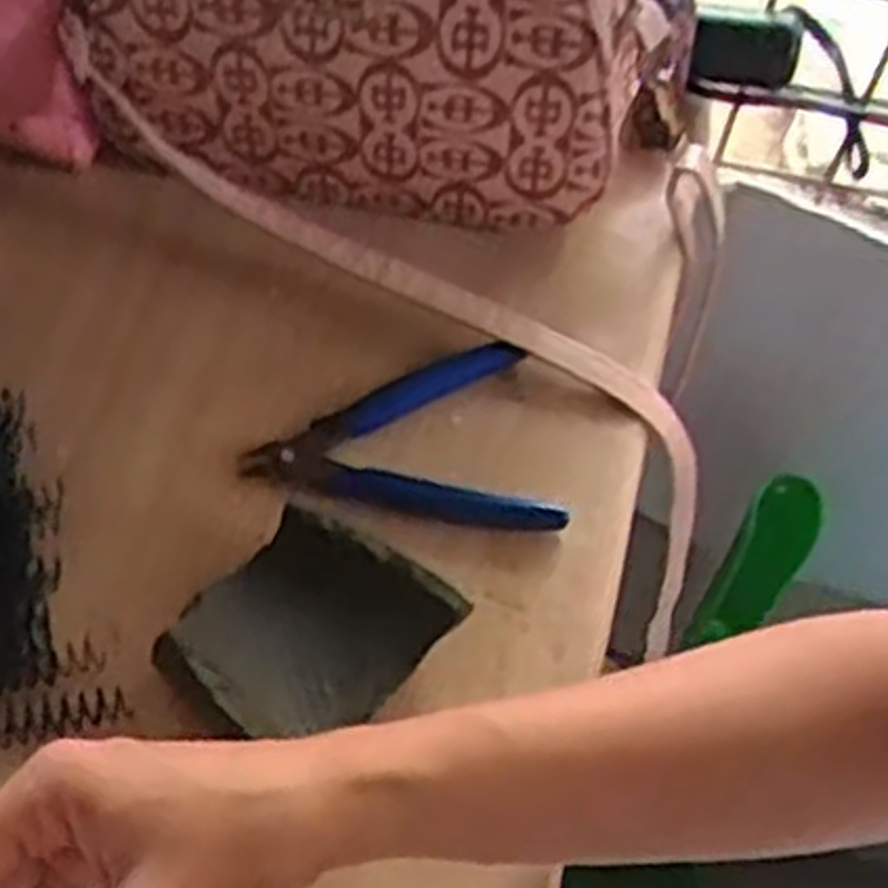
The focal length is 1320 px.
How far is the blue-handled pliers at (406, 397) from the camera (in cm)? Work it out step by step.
Edge pixels: (241, 464), (568, 524)
True span parallel to the image plane: about 12.9 cm
Span in the image = sqrt((568 - 241)^2 + (524 - 464)^2) = 332 px
Distance = focal length * true span / span in the image = 1320 * 12.9 / 332 = 51.3 cm
